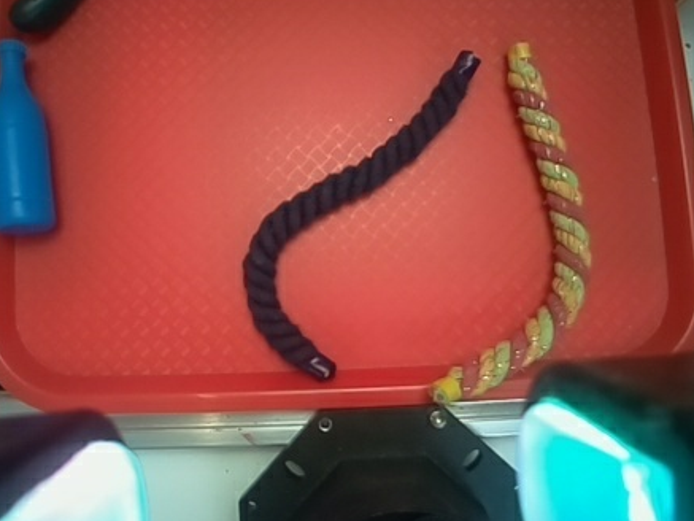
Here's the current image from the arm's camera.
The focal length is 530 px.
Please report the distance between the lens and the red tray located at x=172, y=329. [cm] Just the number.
28.9
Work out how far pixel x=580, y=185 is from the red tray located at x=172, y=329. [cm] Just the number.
24.8
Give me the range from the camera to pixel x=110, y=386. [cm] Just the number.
28.0
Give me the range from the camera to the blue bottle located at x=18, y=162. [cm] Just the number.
27.0
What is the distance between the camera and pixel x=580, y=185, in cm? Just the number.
30.4
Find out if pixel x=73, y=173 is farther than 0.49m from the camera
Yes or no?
No.
